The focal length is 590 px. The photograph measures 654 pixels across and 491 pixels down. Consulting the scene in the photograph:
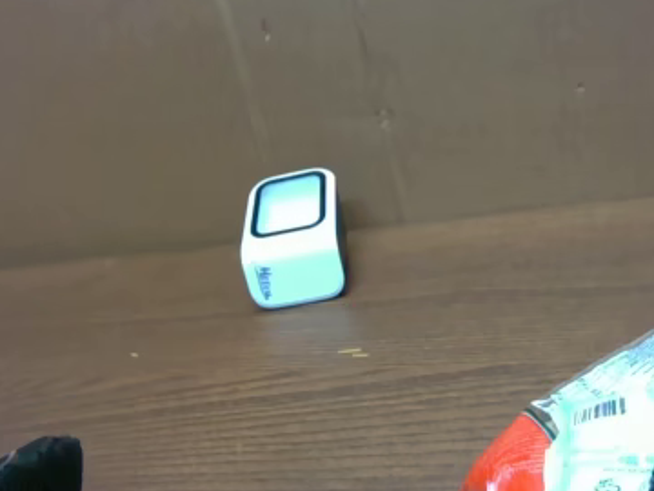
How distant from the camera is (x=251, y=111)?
2.157 ft

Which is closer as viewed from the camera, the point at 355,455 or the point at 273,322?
the point at 355,455

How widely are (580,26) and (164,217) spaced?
0.526 metres

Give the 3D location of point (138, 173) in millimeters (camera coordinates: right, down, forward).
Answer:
(-232, -89, 748)

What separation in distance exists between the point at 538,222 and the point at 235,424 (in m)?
0.345

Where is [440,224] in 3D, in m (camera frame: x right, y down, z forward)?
(0.121, -0.022, 0.620)

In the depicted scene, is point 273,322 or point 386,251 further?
point 386,251

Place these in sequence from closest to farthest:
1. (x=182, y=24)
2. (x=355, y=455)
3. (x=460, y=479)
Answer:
(x=460, y=479) < (x=355, y=455) < (x=182, y=24)

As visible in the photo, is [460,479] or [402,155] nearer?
[460,479]

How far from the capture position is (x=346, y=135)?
635 millimetres

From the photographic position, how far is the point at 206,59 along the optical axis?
0.645 metres

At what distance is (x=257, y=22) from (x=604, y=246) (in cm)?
40.1

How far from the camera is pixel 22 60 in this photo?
72.6 centimetres

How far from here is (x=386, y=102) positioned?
0.604 metres

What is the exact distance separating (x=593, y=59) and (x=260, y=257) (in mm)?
351

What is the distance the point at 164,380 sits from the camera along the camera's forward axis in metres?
0.486

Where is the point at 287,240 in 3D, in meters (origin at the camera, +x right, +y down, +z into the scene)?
(-0.034, -0.004, 0.527)

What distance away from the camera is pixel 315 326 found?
50.1 centimetres

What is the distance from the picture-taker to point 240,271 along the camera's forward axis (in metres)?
0.646

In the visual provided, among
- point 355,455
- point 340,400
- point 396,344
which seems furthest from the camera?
point 396,344

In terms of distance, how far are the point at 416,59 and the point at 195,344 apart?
13.43 inches

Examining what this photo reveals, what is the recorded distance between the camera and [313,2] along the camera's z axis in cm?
58.1

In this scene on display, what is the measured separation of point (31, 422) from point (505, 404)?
371 millimetres
